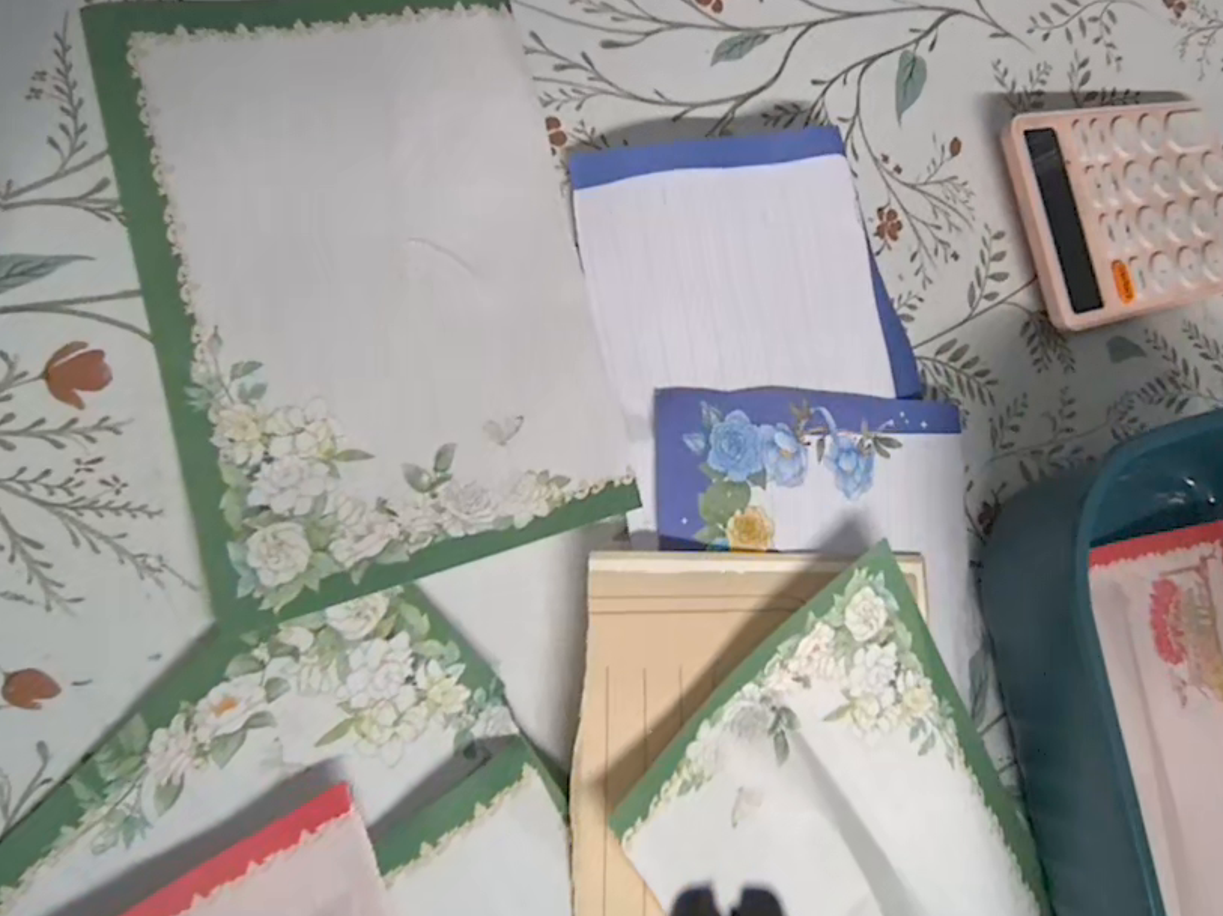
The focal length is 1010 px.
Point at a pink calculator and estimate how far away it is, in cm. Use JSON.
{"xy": [1118, 175], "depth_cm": 43.5}
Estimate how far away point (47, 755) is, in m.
0.25
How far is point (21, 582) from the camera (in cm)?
25.2
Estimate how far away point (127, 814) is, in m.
0.25
